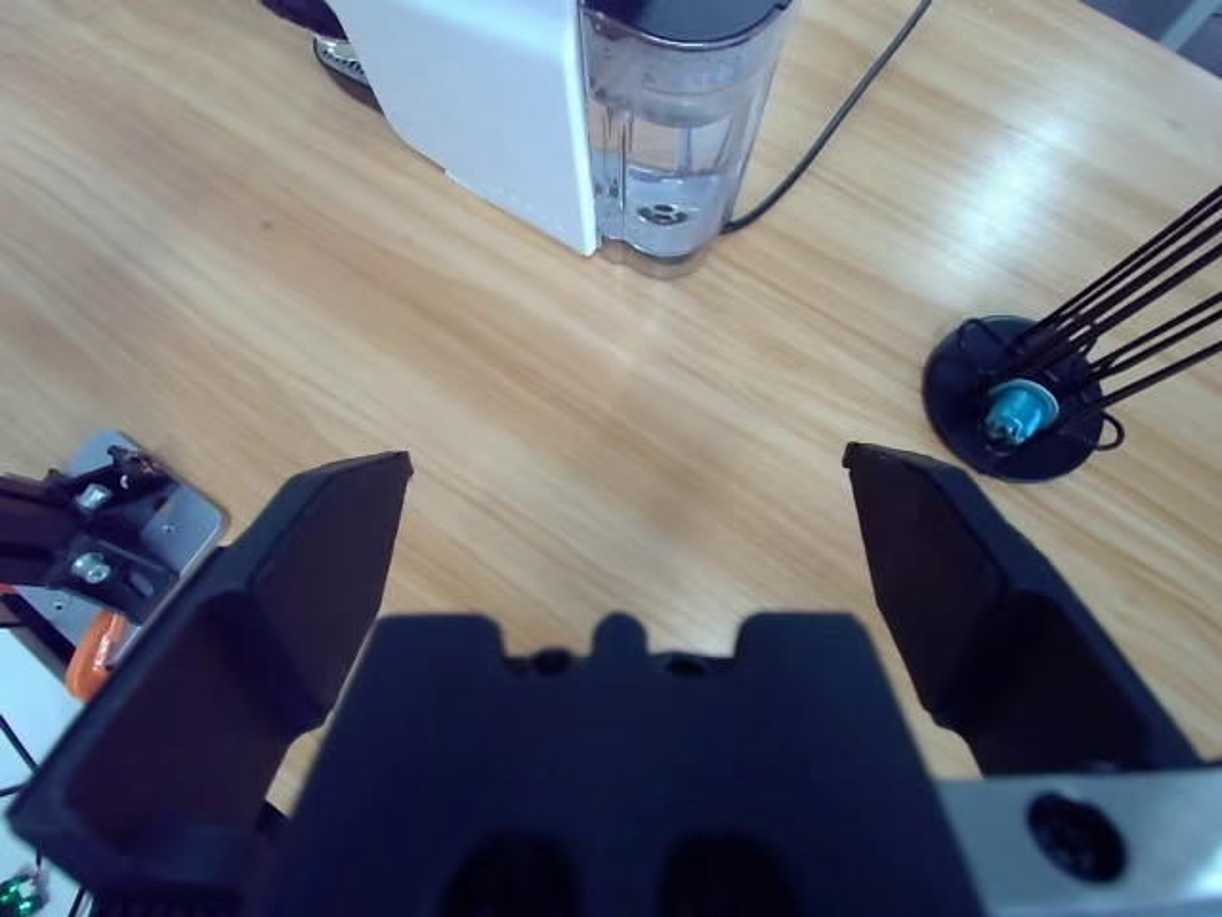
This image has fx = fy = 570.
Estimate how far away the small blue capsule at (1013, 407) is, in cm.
31.7
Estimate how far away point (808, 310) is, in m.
0.378
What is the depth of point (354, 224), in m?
0.395
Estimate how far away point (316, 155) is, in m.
0.408
